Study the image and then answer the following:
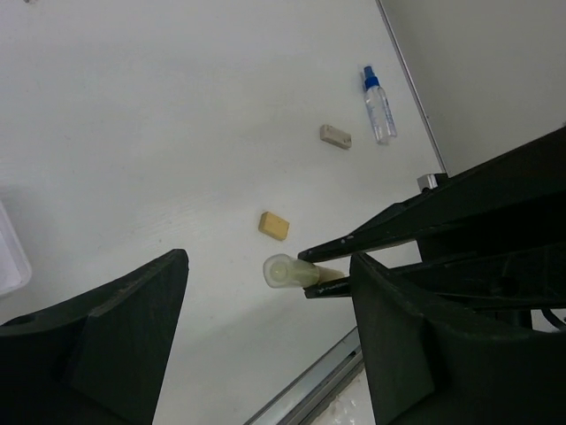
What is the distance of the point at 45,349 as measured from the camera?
0.061 meters

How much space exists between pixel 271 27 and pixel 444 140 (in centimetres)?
50.8

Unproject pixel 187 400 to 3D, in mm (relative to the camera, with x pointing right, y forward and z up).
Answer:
(-81, 301, -160)

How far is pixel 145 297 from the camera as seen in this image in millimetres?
105

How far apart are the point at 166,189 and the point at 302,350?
0.229m

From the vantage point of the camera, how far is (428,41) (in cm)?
74.2

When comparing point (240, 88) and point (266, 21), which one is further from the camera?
point (266, 21)

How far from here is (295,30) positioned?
50.4 centimetres

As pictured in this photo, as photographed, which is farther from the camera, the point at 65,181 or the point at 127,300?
the point at 65,181

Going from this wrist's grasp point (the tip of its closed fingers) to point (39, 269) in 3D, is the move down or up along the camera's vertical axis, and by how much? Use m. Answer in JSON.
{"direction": "down", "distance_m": 0.022}

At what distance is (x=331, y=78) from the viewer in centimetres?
53.0

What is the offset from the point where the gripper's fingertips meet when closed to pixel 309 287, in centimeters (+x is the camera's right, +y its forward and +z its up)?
(1.9, 1.0, -1.5)

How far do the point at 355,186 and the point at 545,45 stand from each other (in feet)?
1.508

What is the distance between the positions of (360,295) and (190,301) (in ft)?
0.749

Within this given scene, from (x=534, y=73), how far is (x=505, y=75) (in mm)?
47

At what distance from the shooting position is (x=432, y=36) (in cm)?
73.4

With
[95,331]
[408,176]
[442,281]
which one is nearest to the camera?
[95,331]

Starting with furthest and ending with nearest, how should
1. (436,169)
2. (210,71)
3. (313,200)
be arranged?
(436,169) > (313,200) > (210,71)

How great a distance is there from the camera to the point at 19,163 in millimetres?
263

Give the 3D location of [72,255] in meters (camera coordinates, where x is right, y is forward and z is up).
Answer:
(-0.164, 0.272, -0.030)

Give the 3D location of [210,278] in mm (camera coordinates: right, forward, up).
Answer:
(-68, 339, -59)

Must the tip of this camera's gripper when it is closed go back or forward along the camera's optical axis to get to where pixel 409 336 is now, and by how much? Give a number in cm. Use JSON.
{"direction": "back", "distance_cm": 6.8}

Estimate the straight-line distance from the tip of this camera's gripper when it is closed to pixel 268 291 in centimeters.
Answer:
23.7

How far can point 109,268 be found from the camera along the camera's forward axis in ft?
0.938

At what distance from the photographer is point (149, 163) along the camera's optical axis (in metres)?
0.327

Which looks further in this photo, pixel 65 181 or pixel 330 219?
pixel 330 219

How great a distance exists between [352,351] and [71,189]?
0.366m
